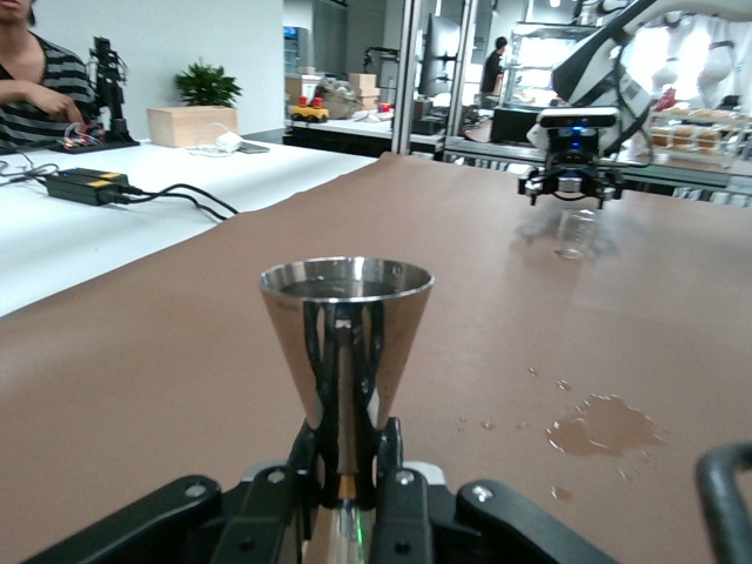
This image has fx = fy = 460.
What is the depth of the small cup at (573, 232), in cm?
71.7
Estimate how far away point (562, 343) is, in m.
0.426
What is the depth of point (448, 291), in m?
0.509
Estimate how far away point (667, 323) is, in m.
0.479
